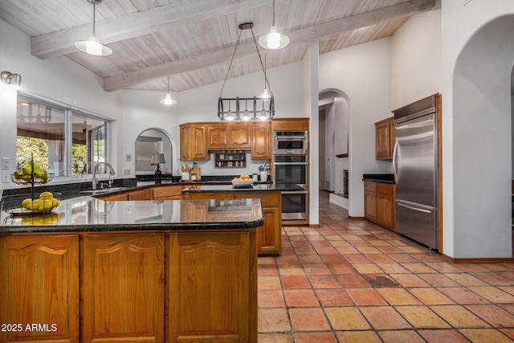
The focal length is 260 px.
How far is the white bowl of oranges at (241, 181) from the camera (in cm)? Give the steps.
Edge pixels: (231, 182), (253, 181)
Actual size: about 29.3 cm
Size in pixels = sqrt((253 - 231)^2 + (182 - 181)^2) = 22 px
Depth = focal length * actual size / size in pixels = 260 * 29.3 / 22 = 346.3 cm
